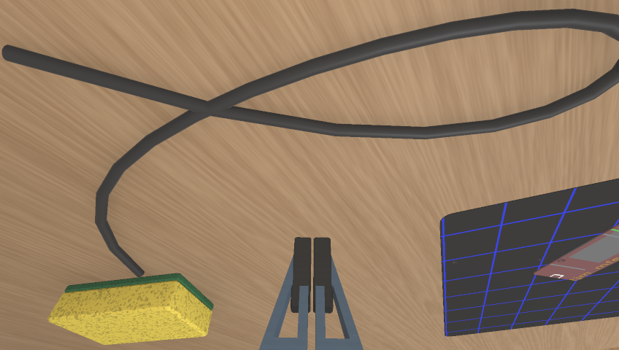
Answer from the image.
Query: Do we move right or left to line up with the sponge?
Result: Left.
Query: In this image, is the card less than 5 inches from the tips of the fingers?
Result: No.
Query: Side of point (436,112) with respect to the end effector: left or right?
Result: Right.
Query: distance left right from fingers to point (529,214)?
Result: Right: 5.9 inches.
Query: Relative to the TCP, is point (515,141) off to the right?
Result: Yes.
